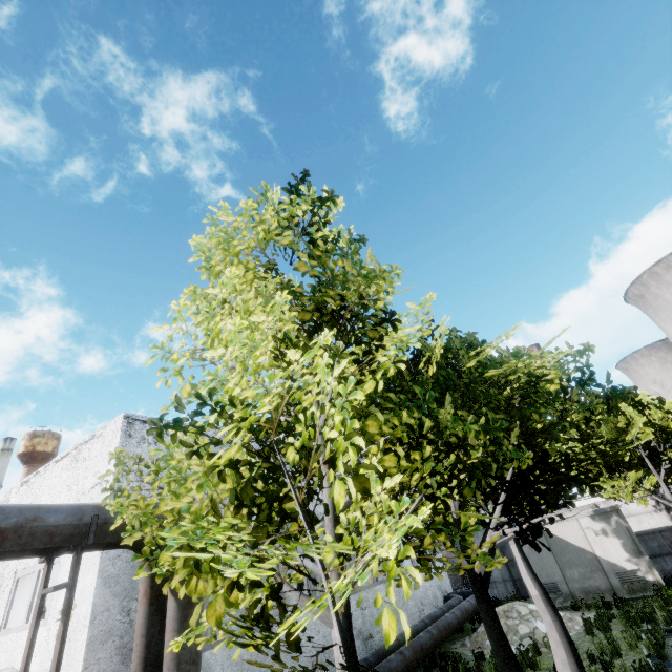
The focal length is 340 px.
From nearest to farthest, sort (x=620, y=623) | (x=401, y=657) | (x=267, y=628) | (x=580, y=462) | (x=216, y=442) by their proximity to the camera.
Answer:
(x=216, y=442), (x=267, y=628), (x=580, y=462), (x=401, y=657), (x=620, y=623)

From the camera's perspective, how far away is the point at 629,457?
1930 cm

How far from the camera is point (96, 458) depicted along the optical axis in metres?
8.63

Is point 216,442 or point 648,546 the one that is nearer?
point 216,442

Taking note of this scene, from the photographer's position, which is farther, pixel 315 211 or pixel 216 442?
pixel 315 211

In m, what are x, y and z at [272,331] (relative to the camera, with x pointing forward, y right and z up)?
(4.19, -0.79, 0.06)

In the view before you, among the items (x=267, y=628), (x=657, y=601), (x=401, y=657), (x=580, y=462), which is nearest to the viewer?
(x=267, y=628)

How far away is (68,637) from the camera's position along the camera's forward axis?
6551 millimetres

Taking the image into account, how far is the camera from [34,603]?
803 centimetres

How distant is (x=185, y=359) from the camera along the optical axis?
4070 mm

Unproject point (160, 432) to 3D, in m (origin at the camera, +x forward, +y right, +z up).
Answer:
(2.34, -1.22, -0.67)

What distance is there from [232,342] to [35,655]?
29.0 ft

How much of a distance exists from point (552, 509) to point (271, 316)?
7.85 metres

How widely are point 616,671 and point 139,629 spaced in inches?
473

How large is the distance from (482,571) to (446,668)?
454 inches

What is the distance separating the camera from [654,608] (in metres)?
12.3

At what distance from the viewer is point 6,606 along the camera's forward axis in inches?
338

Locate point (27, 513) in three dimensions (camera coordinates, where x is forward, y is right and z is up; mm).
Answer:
(4773, -4378, -2528)

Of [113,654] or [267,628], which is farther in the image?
[113,654]

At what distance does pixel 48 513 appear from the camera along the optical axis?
16.3 ft

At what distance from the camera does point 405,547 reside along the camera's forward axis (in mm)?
2949

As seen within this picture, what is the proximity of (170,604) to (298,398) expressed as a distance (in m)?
6.00

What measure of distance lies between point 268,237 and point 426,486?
14.3 feet
